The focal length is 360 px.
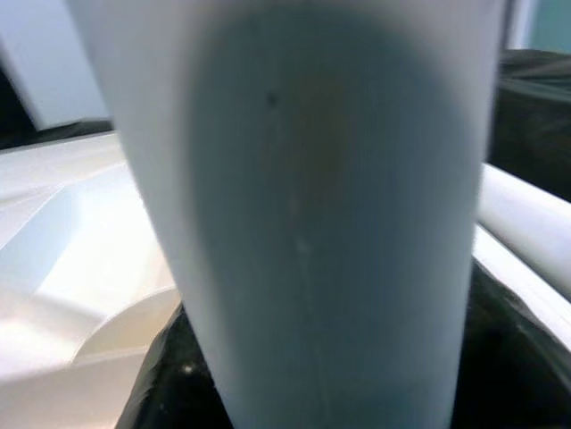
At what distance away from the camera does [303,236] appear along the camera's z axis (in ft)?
0.15

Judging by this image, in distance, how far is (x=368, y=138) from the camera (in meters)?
0.04

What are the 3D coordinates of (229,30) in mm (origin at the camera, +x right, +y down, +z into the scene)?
(-6, -19, 37)

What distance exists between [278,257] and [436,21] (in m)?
0.03

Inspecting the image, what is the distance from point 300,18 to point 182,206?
28 mm

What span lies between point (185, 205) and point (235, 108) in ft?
0.05

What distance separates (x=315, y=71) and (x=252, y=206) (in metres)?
0.02

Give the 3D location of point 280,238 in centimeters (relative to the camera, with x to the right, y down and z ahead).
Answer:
(-0.1, 0.3, 4.5)

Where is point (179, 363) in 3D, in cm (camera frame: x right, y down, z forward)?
(-1.7, 2.5, 5.8)

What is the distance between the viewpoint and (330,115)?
0.04m

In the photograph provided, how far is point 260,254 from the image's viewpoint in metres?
0.05

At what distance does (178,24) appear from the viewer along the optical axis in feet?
0.12

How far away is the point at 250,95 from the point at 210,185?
12 millimetres

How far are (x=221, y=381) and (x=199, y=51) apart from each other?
0.160 feet

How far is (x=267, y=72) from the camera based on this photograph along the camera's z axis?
0.04 m

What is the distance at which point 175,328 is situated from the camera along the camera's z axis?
0.06m

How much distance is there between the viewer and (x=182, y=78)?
0.04 m

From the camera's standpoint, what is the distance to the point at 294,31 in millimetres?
37
